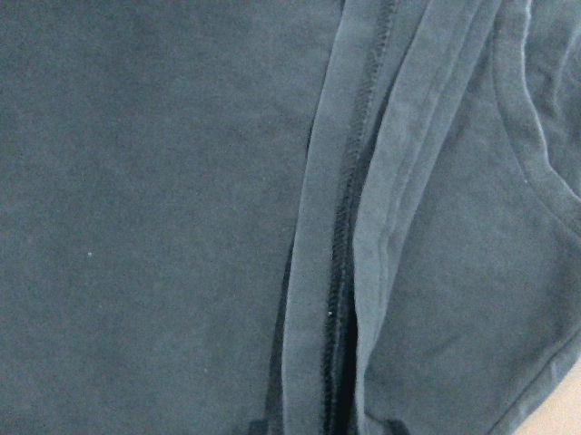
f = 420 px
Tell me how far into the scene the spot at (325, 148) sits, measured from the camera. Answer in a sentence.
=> Looking through the camera, the spot at (325, 148) is about 18.2 centimeters away.
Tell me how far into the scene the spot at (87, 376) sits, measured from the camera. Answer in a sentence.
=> Looking through the camera, the spot at (87, 376) is about 15.6 centimeters away.
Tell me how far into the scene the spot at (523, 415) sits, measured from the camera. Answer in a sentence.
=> Looking through the camera, the spot at (523, 415) is about 19.6 centimeters away.
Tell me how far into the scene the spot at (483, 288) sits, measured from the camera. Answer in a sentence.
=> Looking through the camera, the spot at (483, 288) is about 19.4 centimeters away.
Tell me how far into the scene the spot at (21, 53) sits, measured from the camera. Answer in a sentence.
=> Looking through the camera, the spot at (21, 53) is about 15.8 centimeters away.
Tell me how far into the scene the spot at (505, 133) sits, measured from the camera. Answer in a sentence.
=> Looking through the camera, the spot at (505, 133) is about 19.8 centimeters away.
